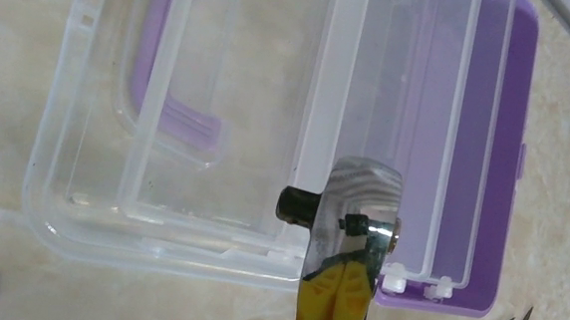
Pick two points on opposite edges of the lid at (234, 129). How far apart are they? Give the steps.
Actual size ≈ 25.3 cm
Endpoints: (40, 129), (492, 129)
Size in the image = 492 − 40 = 452 px
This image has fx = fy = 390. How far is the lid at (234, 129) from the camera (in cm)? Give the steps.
Distance = focal length × actual size / size in the image = 390 × 25.3 / 452 = 21.8 cm
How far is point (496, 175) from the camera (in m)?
0.329
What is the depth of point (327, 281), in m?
0.074
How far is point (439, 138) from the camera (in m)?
0.181
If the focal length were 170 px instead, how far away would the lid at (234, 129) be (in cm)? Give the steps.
Distance = focal length × actual size / size in the image = 170 × 25.3 / 452 = 9.5 cm
